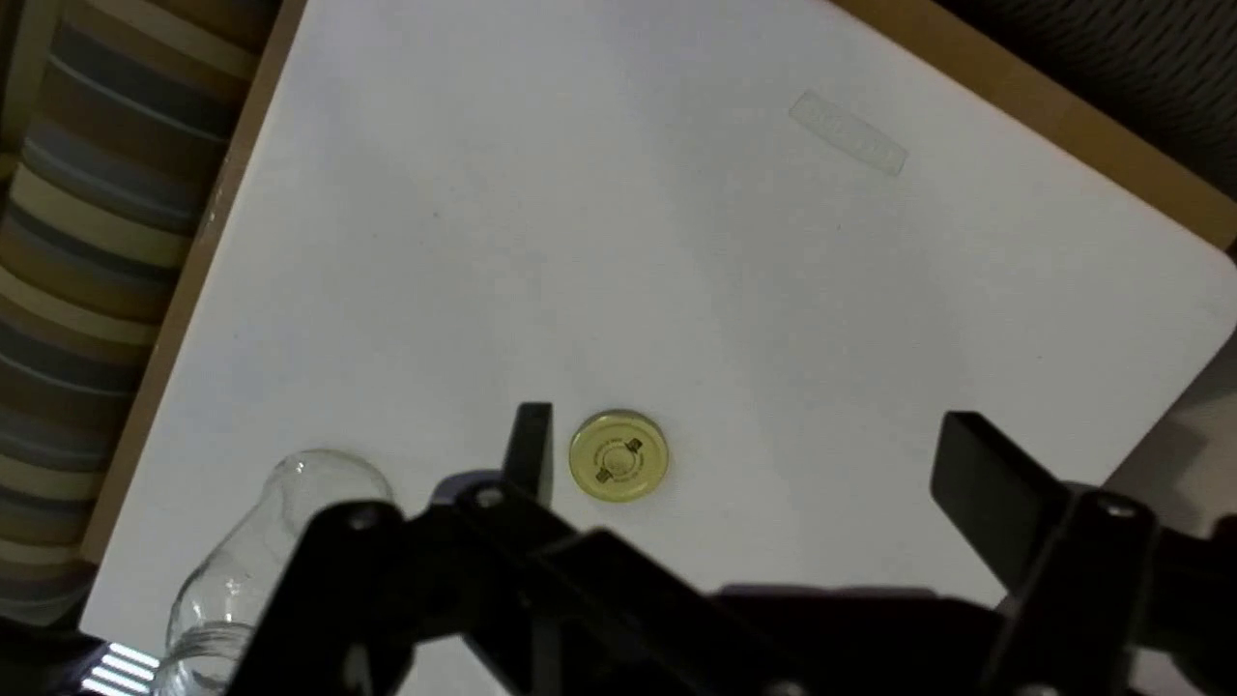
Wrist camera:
Not the length, the width: how wide is the lid, in centimeters? Use a full sentence. Edge to edge, the lid spans 6.6 centimetres.
What's the distance from my viewpoint to the lid, in centimeters? Use a full sentence. The depth of the lid is 46.3 centimetres.
For this image, determine the depth of the jar. I need it in centimeters. Use a full sentence. From where the picture was taken, the jar is about 33.9 centimetres away.
